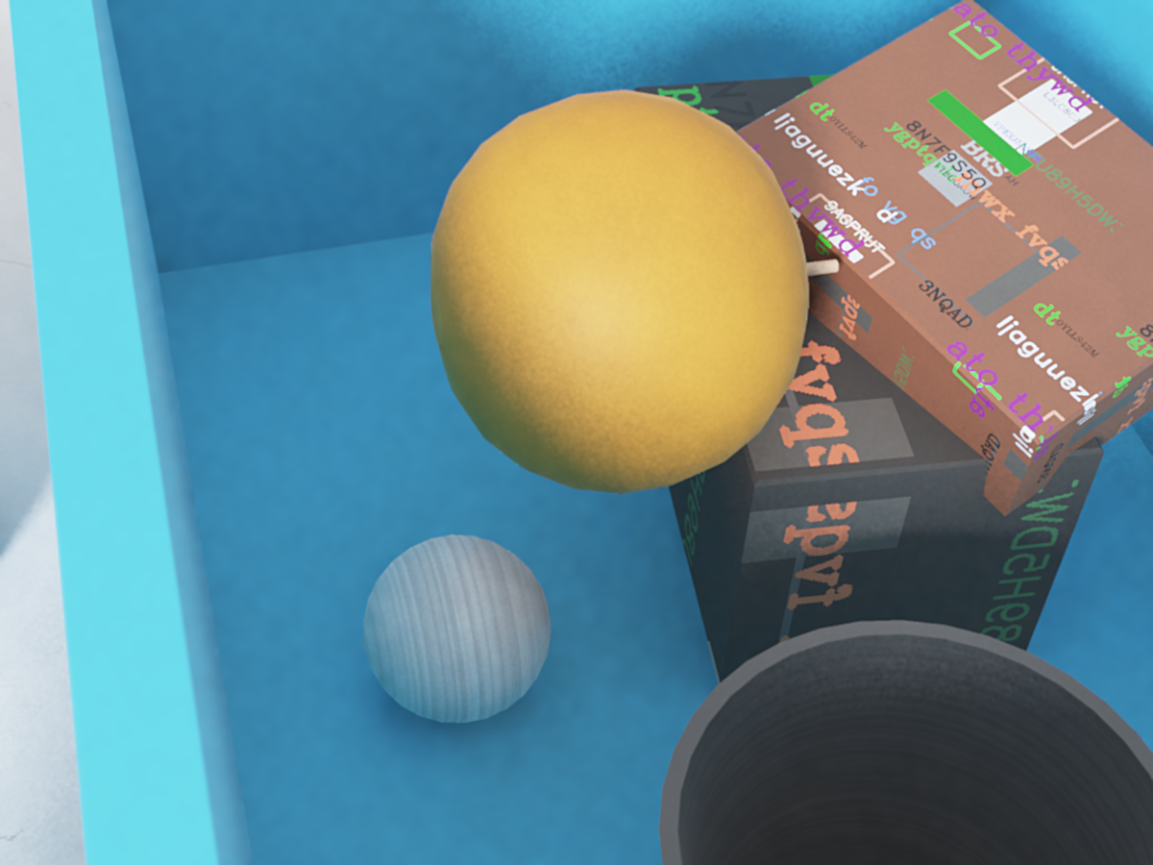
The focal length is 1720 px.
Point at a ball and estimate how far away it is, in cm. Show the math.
Position in the image: (456, 629)
Edge pixels: (363, 629), (550, 629)
Apparent size = 550 - 363 = 187 px
Actual size ≈ 3.9 cm
Distance from the camera = focal length · actual size / apparent size = 1720 · 3.9 / 187 = 35.9 cm
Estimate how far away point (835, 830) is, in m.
0.331
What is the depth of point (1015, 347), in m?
0.328
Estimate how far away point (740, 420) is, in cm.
30.7
